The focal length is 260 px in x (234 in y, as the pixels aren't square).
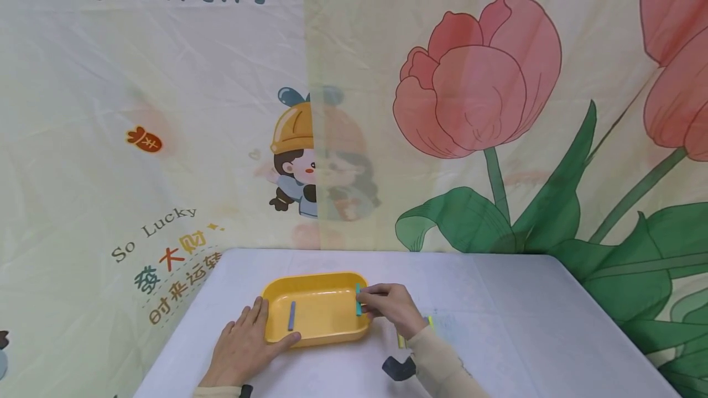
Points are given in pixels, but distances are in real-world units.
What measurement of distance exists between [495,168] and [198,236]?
0.787 metres

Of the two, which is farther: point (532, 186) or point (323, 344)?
point (532, 186)

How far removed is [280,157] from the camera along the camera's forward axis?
60.4 cm

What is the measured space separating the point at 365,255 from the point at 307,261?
0.172m

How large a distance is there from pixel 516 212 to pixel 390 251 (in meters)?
0.362

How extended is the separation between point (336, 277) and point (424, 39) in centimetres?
55.2

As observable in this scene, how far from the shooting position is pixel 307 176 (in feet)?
2.051

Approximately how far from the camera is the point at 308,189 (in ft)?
2.137

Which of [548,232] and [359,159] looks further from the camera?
[548,232]

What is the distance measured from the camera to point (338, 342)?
54.0cm

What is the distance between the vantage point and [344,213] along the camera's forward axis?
687mm

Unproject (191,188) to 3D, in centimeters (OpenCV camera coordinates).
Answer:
(-39.4, -2.8, 62.7)

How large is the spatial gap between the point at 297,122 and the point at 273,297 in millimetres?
445

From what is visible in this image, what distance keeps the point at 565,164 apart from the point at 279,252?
2.539 ft

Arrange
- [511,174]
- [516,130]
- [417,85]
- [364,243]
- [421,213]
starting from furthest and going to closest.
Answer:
[364,243] → [421,213] → [511,174] → [516,130] → [417,85]

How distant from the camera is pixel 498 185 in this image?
2.009ft

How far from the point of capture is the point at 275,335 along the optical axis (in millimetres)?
560

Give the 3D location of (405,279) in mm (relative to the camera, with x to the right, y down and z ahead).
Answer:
(133, 243, 700)

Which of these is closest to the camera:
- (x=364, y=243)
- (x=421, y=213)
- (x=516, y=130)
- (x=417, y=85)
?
(x=417, y=85)

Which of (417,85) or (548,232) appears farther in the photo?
(548,232)

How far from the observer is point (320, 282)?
1.999 feet

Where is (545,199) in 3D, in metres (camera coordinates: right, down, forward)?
(0.470, 0.002, 0.645)

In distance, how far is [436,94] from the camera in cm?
47.9
